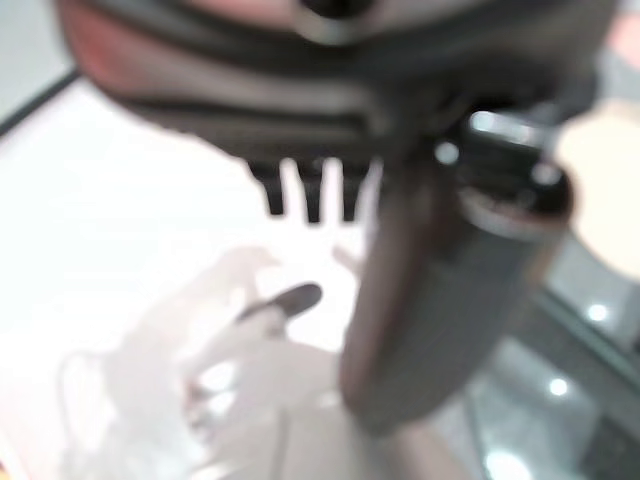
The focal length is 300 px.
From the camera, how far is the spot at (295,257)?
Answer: 0.583 m
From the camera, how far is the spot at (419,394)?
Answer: 0.072 m
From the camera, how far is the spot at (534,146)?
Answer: 0.049 m
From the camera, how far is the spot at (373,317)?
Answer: 0.067 m
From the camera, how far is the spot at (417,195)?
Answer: 0.052 m
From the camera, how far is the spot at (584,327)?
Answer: 0.260 m
